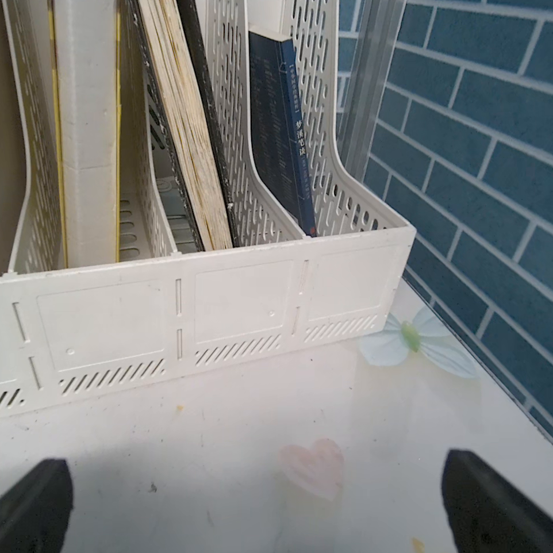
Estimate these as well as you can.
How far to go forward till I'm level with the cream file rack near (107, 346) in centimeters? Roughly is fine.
11 centimetres from the fingertips.

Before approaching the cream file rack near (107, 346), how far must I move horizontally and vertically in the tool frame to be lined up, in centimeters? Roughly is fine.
It's 8 centimetres to the left and 6 centimetres down.

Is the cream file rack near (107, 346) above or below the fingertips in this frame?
The cream file rack near (107, 346) appears above the fingertips in the frame.

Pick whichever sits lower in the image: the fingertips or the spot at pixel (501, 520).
The spot at pixel (501, 520) is lower in the image.

